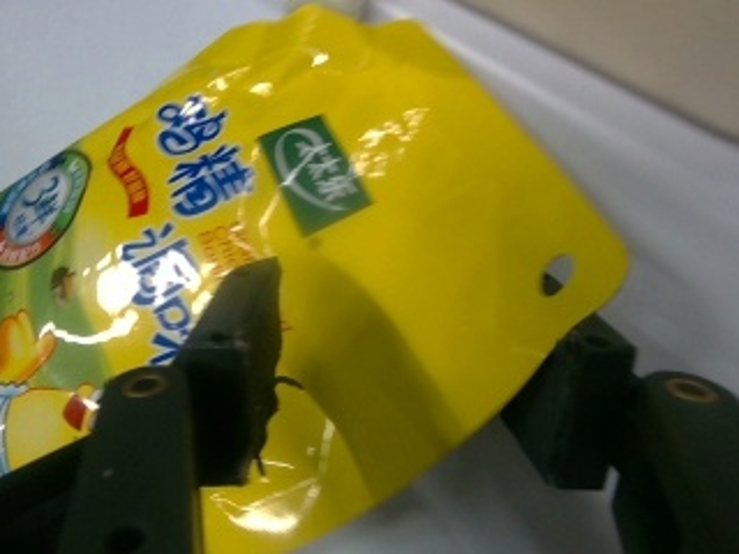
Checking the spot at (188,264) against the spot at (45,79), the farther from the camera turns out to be the spot at (45,79).
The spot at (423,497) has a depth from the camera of 11.1 cm.
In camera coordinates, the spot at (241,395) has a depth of 7.2 cm.
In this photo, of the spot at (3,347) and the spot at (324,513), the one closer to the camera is the spot at (324,513).
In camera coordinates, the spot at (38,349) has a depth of 13.1 cm.
